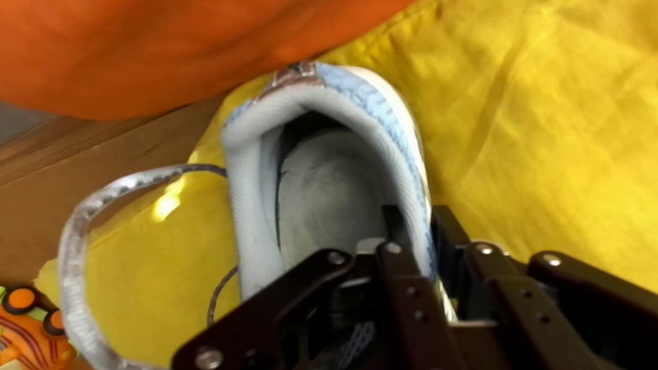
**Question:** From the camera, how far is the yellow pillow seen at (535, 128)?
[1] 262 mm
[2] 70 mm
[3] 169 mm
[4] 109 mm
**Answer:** [3] 169 mm

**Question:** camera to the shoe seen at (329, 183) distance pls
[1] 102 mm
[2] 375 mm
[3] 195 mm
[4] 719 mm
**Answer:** [3] 195 mm

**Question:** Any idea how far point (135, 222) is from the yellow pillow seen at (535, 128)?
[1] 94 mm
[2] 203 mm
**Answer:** [2] 203 mm

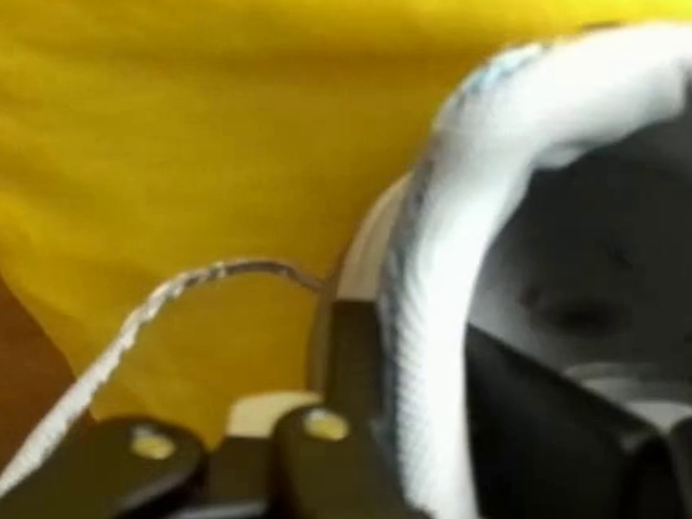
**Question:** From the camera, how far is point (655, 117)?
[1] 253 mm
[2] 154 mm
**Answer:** [2] 154 mm

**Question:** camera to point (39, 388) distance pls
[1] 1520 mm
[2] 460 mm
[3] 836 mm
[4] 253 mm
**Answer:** [2] 460 mm

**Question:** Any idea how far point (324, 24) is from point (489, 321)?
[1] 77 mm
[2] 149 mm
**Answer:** [1] 77 mm

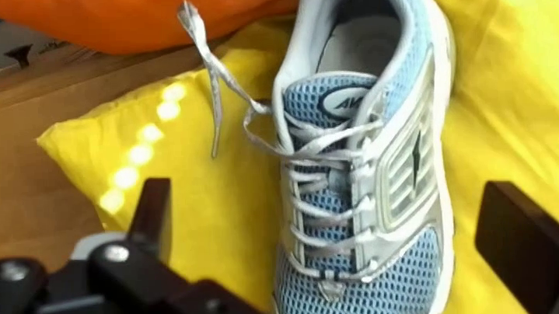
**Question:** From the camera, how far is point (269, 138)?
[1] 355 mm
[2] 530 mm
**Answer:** [1] 355 mm

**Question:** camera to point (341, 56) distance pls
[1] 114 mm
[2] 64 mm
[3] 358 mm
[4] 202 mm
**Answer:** [3] 358 mm

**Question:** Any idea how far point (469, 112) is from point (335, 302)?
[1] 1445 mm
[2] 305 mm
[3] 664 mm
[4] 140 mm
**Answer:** [4] 140 mm

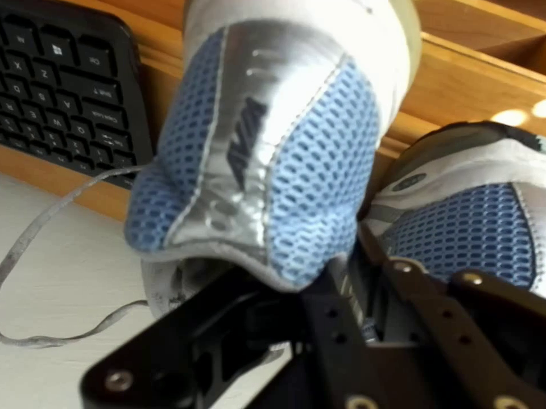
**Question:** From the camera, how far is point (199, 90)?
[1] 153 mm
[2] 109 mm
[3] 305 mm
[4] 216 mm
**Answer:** [2] 109 mm

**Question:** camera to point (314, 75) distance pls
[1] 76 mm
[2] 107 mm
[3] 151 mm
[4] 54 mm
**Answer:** [2] 107 mm

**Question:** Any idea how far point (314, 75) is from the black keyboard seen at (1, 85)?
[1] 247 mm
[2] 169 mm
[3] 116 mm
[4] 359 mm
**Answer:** [1] 247 mm

